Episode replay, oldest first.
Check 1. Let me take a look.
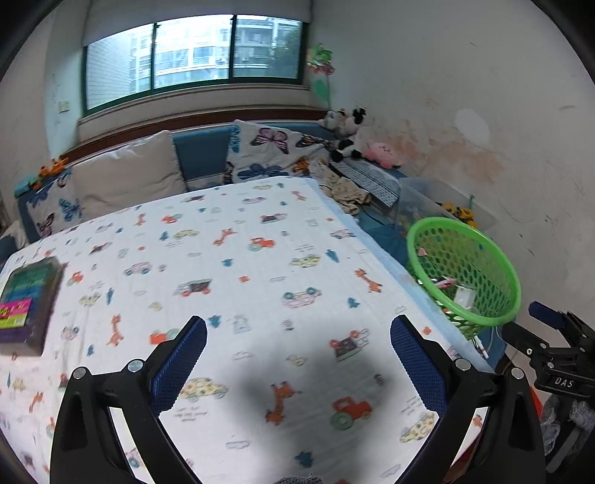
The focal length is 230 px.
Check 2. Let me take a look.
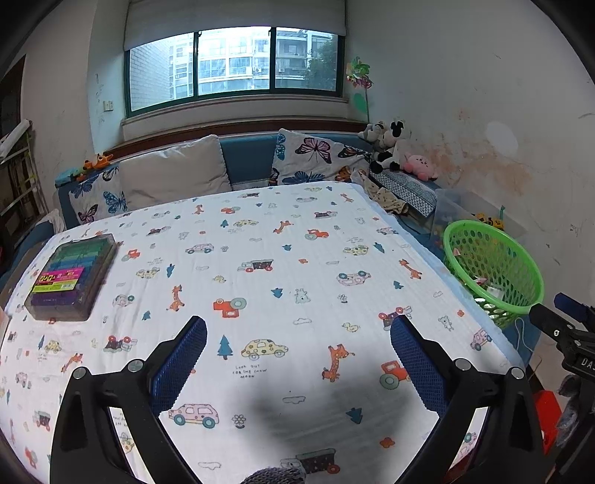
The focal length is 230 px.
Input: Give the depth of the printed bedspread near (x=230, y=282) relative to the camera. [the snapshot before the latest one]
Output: Maybe 31.4 centimetres.
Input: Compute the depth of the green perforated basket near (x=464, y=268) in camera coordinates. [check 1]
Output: That's 44.5 centimetres.
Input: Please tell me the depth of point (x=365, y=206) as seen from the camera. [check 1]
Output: 116.4 centimetres, roughly.
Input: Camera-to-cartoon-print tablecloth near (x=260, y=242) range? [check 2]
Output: That's 41.0 centimetres.
